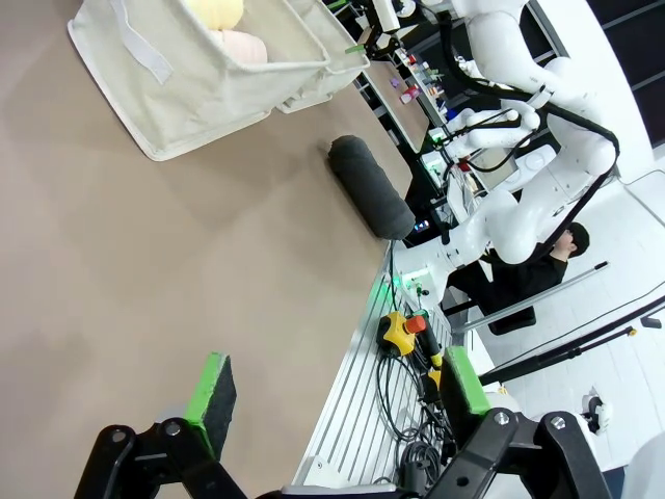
> Estimate depth: pixel (x=153, y=109). Use cm. Digits only.
31
> Estimate depth: pixel (x=247, y=72). Use cm. Digits only.
29
> Estimate depth: pixel (x=630, y=145). Use cm. Digits only.
327
> Estimate depth: the cream-white towel at (x=243, y=45). Use cm. Digits only.
45
> Estimate depth: pixel (x=363, y=350). Use cm. Digits only.
78
> Estimate depth: pixel (x=260, y=432). Use cm. Digits only.
31
> i need the depth for pixel (x=57, y=22)
Use cm. Digits only.
28
> Please tell me the depth of pixel (x=294, y=381) as seen from the camera. Use cm. Digits only.
37
